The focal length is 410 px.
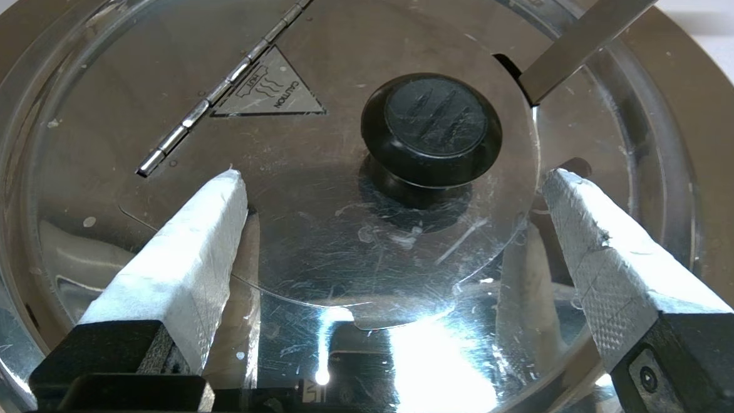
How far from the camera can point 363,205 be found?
13.5cm

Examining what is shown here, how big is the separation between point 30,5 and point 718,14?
0.31 meters

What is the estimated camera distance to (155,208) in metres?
0.13

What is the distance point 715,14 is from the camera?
194 mm

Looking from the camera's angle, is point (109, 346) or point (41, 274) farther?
point (41, 274)

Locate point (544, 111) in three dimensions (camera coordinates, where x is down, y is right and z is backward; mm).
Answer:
(-37, 69, -160)

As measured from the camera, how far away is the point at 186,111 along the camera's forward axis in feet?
0.50

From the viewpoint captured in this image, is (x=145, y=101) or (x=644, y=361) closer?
(x=644, y=361)

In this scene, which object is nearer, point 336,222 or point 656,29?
point 336,222

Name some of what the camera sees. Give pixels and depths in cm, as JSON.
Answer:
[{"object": "lid", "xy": [347, 250], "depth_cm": 12.8}, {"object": "handle", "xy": [591, 31], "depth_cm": 14.6}, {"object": "black knob", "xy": [432, 129], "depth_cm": 12.3}]

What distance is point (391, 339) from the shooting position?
117 mm

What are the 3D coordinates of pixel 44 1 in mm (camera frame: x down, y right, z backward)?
(-89, -141, -173)

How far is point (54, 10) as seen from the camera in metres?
0.17

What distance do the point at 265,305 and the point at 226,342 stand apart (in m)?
0.01

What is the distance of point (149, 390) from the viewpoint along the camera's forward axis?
0.06 meters

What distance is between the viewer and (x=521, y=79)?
0.17 metres

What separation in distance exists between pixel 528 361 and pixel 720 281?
69 millimetres

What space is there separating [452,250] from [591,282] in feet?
0.13
